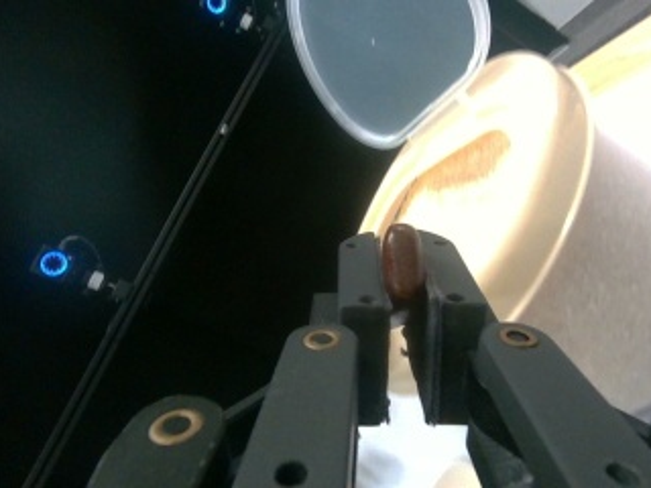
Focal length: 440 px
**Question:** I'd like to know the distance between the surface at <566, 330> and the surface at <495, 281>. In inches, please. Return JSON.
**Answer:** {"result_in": 1.9}

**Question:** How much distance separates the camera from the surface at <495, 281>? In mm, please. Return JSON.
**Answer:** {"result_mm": 166}

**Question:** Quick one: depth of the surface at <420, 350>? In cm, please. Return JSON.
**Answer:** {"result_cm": 8.7}

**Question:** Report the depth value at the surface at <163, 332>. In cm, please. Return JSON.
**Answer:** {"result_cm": 117.8}

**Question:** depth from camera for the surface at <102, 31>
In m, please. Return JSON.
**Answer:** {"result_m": 1.219}

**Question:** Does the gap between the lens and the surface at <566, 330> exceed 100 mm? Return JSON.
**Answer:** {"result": true}

